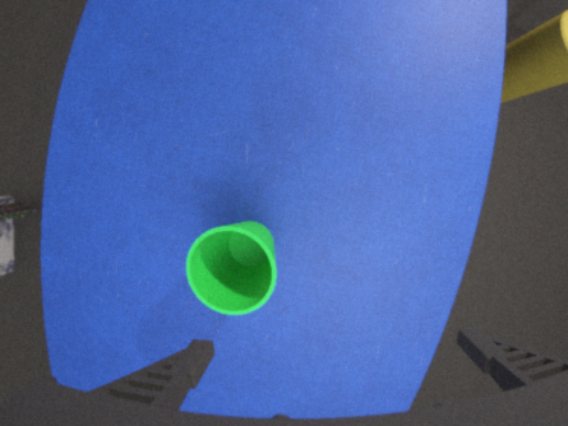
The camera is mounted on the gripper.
Which way is the cup, left or right of the gripper jaws?
Left
Quick one: lateral offset from the jaws to the point at (396, 255), in millimetres?
Right: 76 mm
Are my fingertips within 300 mm of the point at (238, 218)?
Yes
how far ahead along the gripper direction is the cup
Measure in millimetres.
177 mm
Give the along-axis distance from the fingertip plane to the point at (396, 255). Measure in millimetres.
200 mm
